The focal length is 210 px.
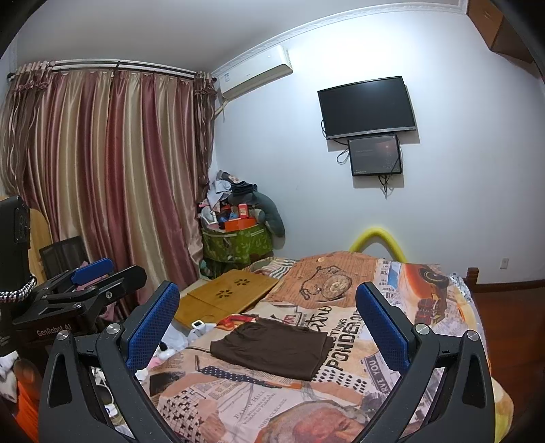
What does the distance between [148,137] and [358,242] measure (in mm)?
2108

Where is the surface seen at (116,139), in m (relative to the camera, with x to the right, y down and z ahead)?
(-1.308, -0.769, 1.375)

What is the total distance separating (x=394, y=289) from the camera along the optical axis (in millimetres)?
645

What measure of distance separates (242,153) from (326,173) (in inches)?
37.88

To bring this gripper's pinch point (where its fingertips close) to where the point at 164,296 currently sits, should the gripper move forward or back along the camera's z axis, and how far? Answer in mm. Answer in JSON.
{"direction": "back", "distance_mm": 27}

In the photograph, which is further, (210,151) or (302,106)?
(210,151)

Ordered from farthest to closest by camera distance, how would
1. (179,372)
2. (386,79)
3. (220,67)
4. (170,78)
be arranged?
(220,67) → (170,78) → (386,79) → (179,372)

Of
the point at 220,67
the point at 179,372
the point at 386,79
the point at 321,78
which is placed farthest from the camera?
the point at 220,67

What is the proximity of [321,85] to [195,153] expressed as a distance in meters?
1.47

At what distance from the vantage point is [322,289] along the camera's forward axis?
83.2cm

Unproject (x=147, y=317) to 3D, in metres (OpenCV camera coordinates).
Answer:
(-0.059, 0.044, 0.085)

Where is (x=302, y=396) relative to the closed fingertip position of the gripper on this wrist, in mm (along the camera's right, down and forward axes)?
(62, 256, 143)

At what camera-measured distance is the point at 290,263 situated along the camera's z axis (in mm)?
1292

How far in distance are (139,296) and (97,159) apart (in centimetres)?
119.5

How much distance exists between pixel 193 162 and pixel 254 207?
0.86 metres

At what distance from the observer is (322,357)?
1.279 feet

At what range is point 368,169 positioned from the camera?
1.38 m

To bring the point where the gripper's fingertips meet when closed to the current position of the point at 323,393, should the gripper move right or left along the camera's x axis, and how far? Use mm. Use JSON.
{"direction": "right", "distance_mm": 100}

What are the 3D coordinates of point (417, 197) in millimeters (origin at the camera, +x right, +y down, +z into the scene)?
(1122, -223, 1258)

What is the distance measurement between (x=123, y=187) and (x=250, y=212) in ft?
3.81

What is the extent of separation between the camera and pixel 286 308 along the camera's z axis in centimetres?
74.2

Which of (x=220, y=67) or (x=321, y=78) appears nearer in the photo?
(x=321, y=78)

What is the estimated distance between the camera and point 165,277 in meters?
1.65

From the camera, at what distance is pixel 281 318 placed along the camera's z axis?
68.3 cm

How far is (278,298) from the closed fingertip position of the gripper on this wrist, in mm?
717

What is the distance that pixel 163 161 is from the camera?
5.732 ft

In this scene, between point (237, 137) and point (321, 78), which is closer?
point (321, 78)
